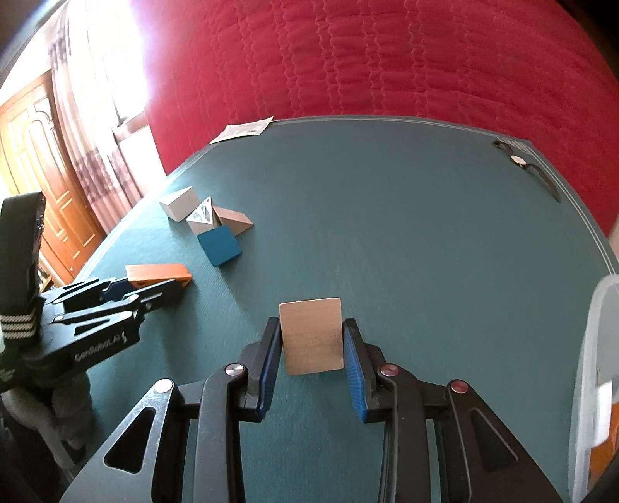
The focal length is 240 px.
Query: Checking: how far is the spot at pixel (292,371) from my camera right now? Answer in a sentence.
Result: The z-distance from the camera to the spot at pixel (292,371) is 11.3 centimetres.
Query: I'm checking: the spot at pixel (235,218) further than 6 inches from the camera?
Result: Yes
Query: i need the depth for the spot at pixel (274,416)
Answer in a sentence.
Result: From the viewpoint of this photo, the spot at pixel (274,416) is 11.4 centimetres away.
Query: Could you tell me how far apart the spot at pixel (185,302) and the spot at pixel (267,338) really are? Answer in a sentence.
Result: The real-world distance between the spot at pixel (185,302) and the spot at pixel (267,338) is approximately 11.9 centimetres.
